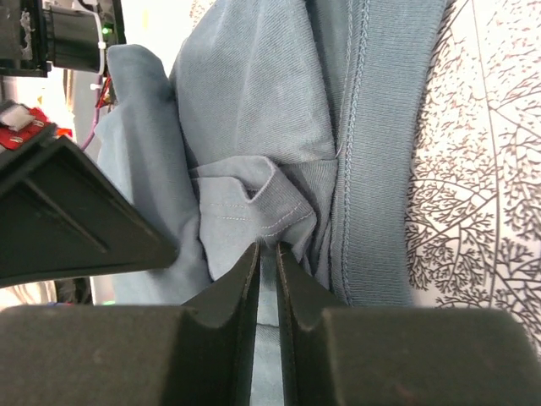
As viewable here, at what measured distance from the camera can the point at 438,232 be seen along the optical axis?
9.8cm

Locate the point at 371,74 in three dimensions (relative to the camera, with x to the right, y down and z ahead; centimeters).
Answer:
(3.1, -4.1, 10.3)

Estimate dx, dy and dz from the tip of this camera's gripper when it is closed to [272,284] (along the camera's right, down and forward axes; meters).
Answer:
(0.002, 0.016, 0.003)

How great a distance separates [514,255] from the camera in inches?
3.24

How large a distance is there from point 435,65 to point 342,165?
0.040m

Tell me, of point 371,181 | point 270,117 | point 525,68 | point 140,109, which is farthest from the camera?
point 140,109

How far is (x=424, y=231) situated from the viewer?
3.97 inches

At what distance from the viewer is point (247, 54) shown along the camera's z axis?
0.456ft

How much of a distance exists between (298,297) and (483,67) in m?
0.076

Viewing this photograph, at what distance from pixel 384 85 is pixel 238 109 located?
0.223ft

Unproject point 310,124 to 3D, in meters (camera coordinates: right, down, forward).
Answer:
(0.014, -0.029, 0.119)

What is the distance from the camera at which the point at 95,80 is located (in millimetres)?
505

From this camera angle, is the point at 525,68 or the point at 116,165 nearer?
the point at 525,68

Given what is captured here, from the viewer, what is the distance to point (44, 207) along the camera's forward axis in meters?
0.141

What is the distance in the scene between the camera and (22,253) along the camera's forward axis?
5.28 inches

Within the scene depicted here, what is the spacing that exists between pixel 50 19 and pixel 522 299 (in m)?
0.433

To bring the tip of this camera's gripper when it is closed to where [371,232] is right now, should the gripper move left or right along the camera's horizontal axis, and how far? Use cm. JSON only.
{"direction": "right", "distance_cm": 3.4}

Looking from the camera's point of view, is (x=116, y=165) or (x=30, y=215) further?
(x=116, y=165)

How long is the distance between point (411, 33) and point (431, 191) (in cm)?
4.6

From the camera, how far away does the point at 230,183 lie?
15.7 centimetres

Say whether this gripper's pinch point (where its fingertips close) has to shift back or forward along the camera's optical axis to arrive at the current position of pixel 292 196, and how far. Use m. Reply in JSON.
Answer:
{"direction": "back", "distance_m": 0.022}

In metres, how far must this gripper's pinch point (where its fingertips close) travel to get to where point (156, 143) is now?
0.085

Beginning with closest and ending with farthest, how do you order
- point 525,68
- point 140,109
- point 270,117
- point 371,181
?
point 525,68, point 371,181, point 270,117, point 140,109

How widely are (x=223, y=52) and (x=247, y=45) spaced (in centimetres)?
1.5

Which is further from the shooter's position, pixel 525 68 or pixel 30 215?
pixel 30 215

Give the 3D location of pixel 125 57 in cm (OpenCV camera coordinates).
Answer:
(-8.2, -8.5, 18.6)

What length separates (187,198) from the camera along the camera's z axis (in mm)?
180
